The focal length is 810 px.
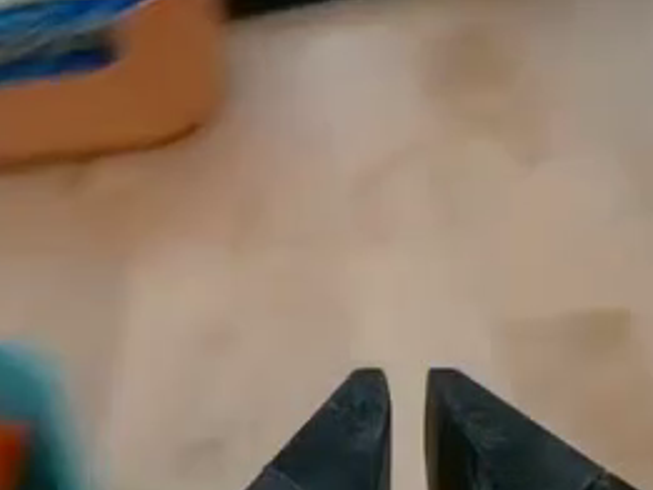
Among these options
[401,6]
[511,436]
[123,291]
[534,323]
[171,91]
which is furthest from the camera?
[401,6]

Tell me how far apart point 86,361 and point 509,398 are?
0.515ft

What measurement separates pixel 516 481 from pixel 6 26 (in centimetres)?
34.7

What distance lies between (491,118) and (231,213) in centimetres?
12.7

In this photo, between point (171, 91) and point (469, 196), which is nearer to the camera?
point (469, 196)

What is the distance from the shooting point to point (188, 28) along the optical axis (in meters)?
0.389

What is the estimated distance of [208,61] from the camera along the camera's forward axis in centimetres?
41.1

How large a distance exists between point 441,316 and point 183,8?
19.5 centimetres

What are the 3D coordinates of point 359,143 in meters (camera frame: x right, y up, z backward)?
(0.015, 0.047, -0.380)

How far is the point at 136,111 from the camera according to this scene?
0.398m

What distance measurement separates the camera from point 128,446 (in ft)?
0.893

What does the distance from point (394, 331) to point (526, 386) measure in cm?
5.2

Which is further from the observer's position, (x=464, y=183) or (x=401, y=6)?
(x=401, y=6)

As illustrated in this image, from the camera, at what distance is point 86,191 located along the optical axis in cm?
38.9

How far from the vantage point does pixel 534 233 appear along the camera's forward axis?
314 mm

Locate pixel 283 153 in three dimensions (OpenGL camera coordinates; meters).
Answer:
(-0.020, 0.042, -0.383)

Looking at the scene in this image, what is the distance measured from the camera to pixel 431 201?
0.339 meters

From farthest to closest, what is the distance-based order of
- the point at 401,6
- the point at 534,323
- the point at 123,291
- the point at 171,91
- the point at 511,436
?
the point at 401,6, the point at 171,91, the point at 123,291, the point at 534,323, the point at 511,436

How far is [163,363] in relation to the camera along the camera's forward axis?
0.297 m

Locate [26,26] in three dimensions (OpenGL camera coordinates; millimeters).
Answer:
(-132, 96, -361)

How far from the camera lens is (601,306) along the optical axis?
11.05 inches

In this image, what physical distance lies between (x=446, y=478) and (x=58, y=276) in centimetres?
28.5

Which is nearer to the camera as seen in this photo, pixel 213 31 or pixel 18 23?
pixel 18 23
